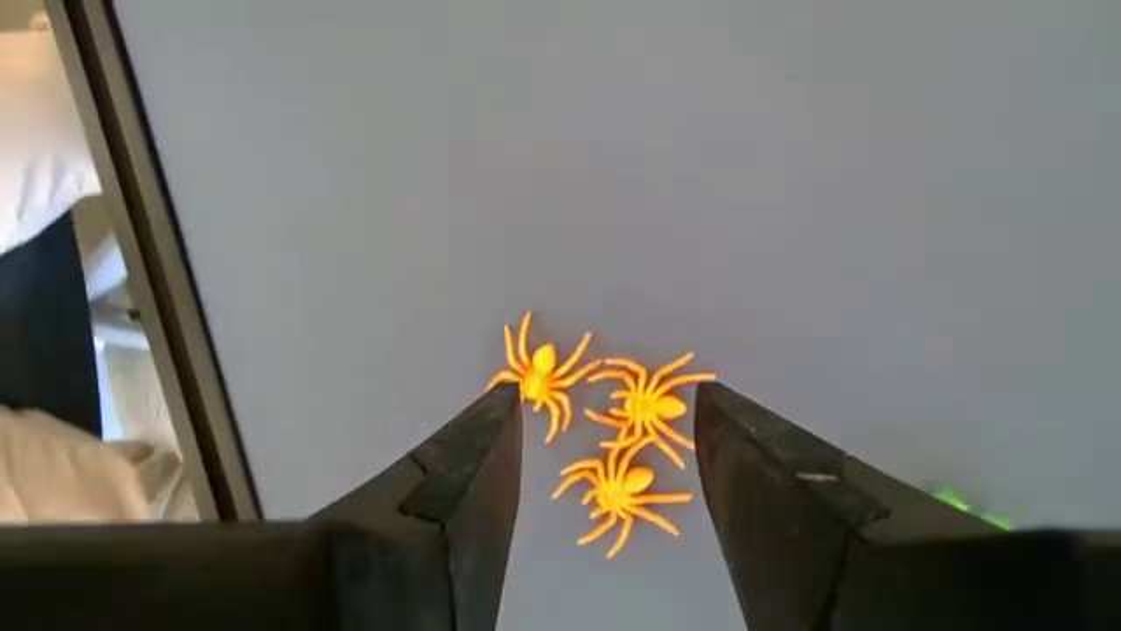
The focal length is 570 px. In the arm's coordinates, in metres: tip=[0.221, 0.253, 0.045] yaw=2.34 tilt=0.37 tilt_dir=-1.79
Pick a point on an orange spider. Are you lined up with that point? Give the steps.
Orange spider: pixel (543, 377)
Spot straight below the gripper: (635, 371)
Offset right in the picture ≈ -0.026 m
Offset up in the picture ≈ -0.003 m
Picture right, in the arm's axes = (cos(yaw), sin(yaw)) = (cos(2.34), sin(2.34)) = (-0.696, 0.718)
Picture up, in the arm's axes = (-sin(yaw), cos(yaw)) = (-0.718, -0.696)
Move = offset right * picture right + offset up * picture up = -0.026 * (-0.696, 0.718) + (-0.003) * (-0.718, -0.696) = (0.020, -0.017) m
New position = tip + move = (0.221, 0.253) + (0.020, -0.017) = (0.241, 0.236) m
Distance to move = sqrt(0.020^2 + (-0.017)^2) = 0.026 m
Lined up (within 0.02 m)? 0.026 >= 0.02, so no
